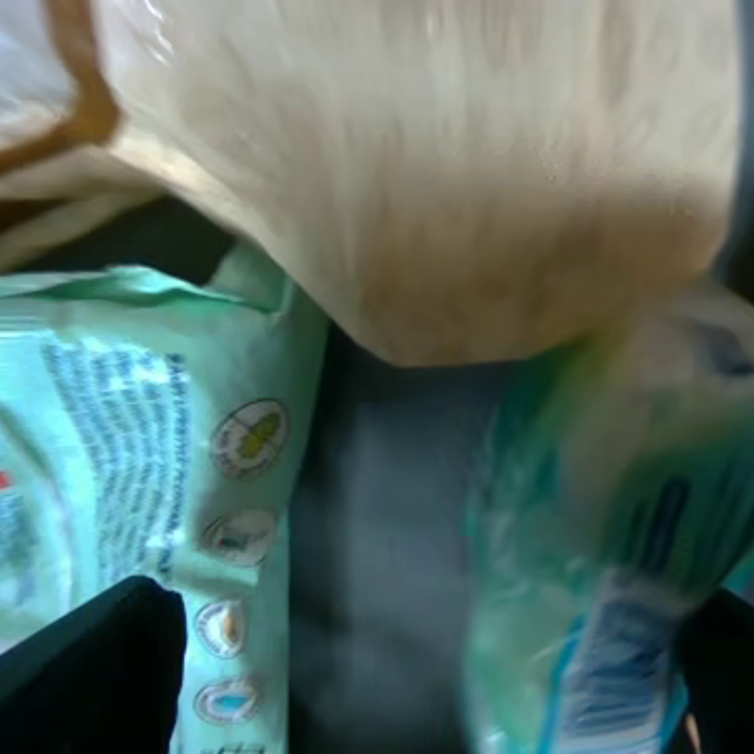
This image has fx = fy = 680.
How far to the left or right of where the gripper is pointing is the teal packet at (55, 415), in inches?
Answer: left 2.0
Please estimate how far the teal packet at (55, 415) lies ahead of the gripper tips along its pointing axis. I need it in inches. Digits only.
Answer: 0.4
